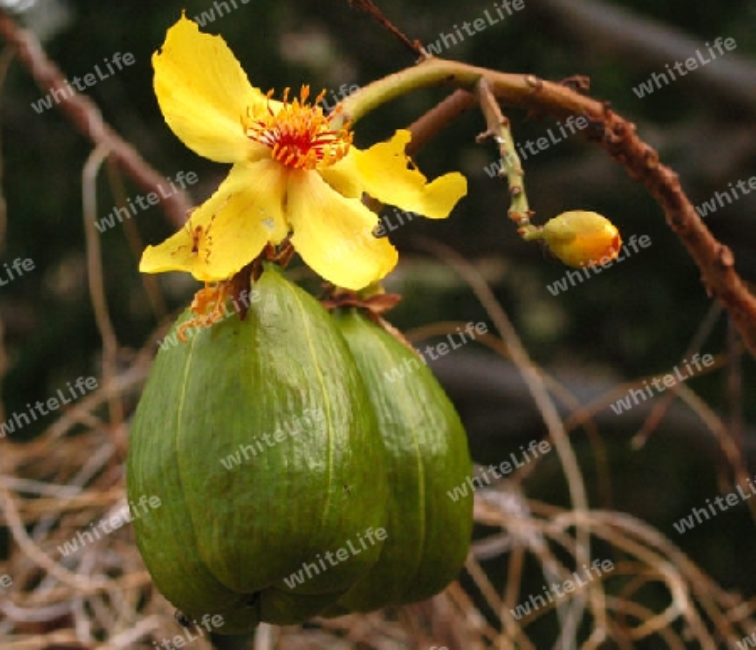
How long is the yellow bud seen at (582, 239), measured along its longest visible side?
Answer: 1.7 cm.
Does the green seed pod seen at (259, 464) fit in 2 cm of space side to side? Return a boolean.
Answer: False
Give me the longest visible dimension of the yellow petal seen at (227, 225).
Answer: Roughly 3.6 cm.
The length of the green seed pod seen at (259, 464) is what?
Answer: That's around 8.0 cm.
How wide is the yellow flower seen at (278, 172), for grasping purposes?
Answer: About 6.5 cm.
